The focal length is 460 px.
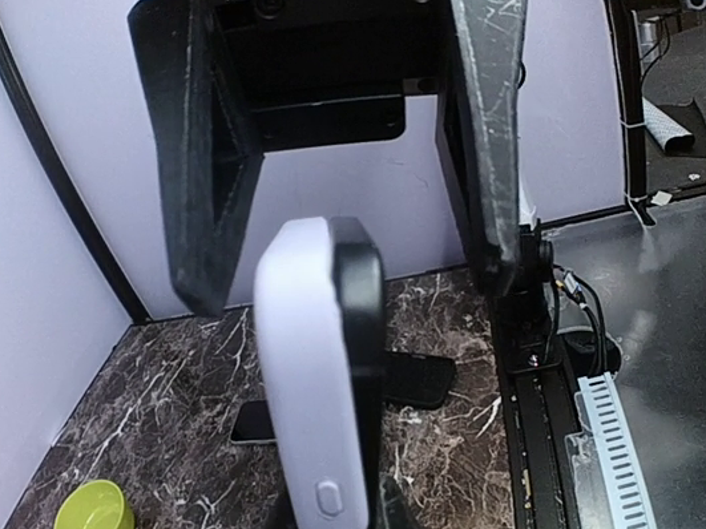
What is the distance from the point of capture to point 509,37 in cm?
8.6

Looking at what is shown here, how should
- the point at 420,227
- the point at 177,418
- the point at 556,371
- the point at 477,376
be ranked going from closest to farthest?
the point at 556,371
the point at 477,376
the point at 177,418
the point at 420,227

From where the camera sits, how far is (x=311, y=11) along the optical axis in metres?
0.108

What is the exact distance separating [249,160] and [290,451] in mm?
94

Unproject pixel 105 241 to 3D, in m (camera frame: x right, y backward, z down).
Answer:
(-0.520, -0.864, -0.048)

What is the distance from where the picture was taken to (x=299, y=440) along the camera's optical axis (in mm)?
61

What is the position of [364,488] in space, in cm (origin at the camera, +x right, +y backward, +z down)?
(0.2, -6.4, 3.4)

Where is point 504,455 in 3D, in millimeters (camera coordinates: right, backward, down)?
(154, -417, 192)

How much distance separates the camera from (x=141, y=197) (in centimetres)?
79.2

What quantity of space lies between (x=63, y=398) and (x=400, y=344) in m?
0.619

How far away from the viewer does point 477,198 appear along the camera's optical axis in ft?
0.267

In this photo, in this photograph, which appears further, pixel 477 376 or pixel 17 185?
pixel 17 185

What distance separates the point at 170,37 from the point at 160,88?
1.4cm

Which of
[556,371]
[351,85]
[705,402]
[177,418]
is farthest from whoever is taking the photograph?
[177,418]

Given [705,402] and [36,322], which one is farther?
[36,322]

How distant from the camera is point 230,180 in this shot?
11.6cm

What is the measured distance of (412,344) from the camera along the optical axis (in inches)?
23.57

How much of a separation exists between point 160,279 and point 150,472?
46.8 cm

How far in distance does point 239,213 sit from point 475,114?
2.48 inches

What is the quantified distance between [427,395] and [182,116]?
47.7 centimetres

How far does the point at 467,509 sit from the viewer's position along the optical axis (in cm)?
38.1

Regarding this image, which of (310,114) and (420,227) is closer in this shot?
(310,114)

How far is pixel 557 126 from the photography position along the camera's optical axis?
634 millimetres
